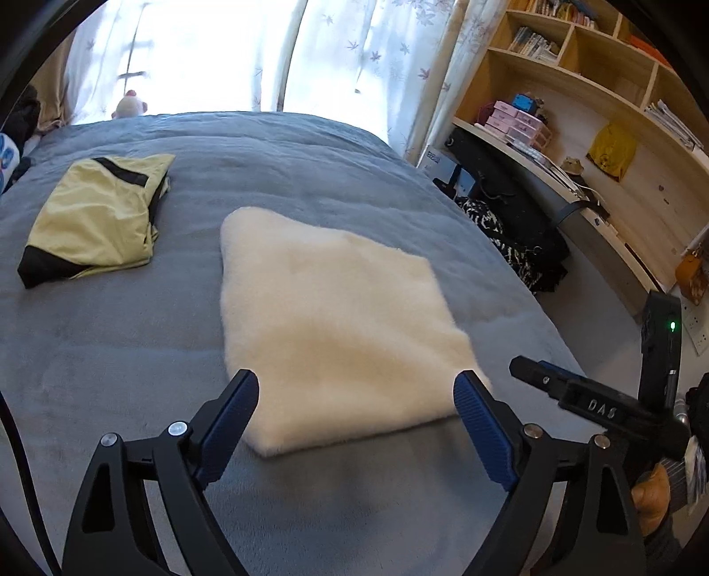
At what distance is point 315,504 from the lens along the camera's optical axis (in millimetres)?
178

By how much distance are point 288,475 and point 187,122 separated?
1071 mm

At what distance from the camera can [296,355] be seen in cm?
22.3

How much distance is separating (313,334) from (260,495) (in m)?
0.150

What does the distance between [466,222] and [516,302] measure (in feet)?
1.023

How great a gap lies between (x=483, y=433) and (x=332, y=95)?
1.351 m

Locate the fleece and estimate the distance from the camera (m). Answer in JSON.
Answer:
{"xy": [337, 328], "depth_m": 0.256}

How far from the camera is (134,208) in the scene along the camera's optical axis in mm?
298

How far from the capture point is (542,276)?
3.075 ft

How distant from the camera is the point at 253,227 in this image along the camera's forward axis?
305 millimetres

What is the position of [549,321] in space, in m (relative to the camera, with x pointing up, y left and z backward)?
(-0.049, -0.475, -0.540)

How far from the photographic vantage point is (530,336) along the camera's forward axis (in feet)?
1.530

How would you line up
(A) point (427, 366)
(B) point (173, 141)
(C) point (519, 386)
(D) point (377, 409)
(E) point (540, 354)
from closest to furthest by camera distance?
(D) point (377, 409) → (A) point (427, 366) → (C) point (519, 386) → (E) point (540, 354) → (B) point (173, 141)

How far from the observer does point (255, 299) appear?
0.239 m

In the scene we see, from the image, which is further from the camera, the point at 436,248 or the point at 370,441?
the point at 436,248

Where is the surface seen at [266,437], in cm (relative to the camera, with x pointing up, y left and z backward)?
(-10.5, 6.7, -18.4)

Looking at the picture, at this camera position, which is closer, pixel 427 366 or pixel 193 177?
pixel 427 366

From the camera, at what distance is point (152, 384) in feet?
0.657
